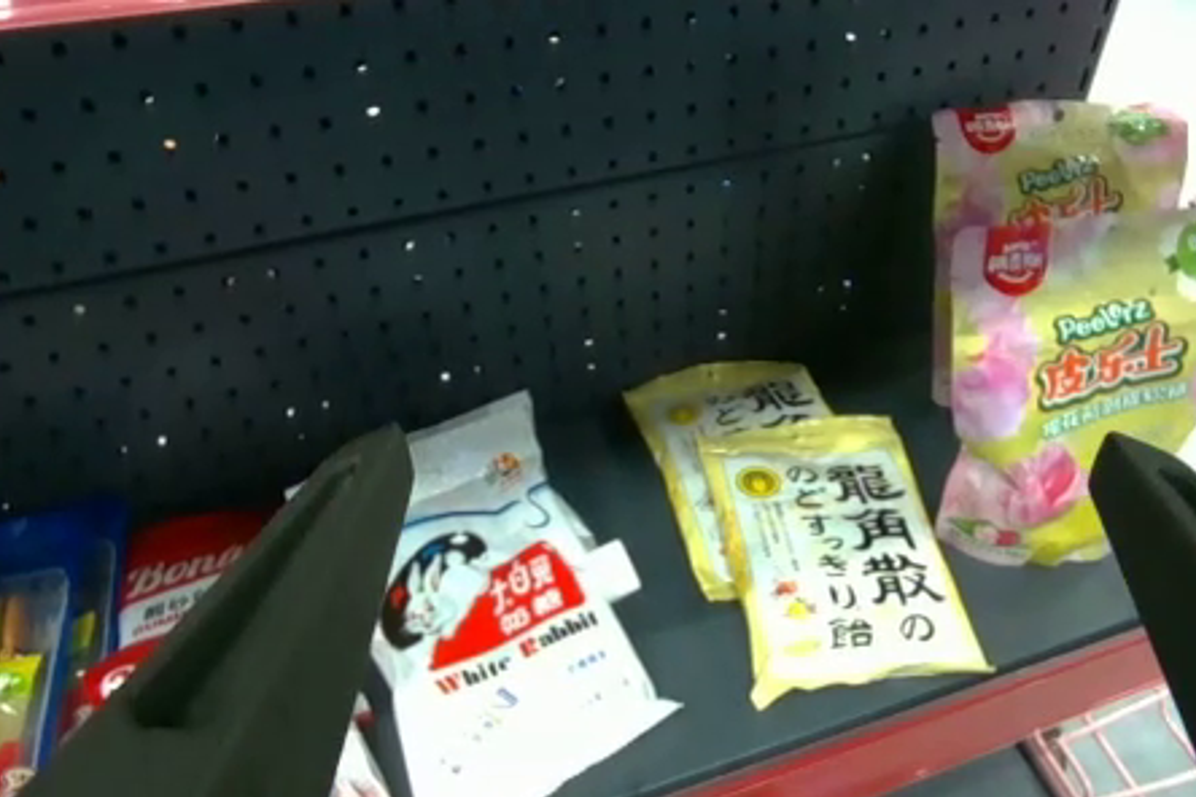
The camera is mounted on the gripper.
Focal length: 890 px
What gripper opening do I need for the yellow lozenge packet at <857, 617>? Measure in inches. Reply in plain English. The physical width of the yellow lozenge packet at <857, 617> comes out to 4.7 inches.
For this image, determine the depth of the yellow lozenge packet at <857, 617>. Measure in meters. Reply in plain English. The yellow lozenge packet at <857, 617> is at a depth of 0.477 meters.
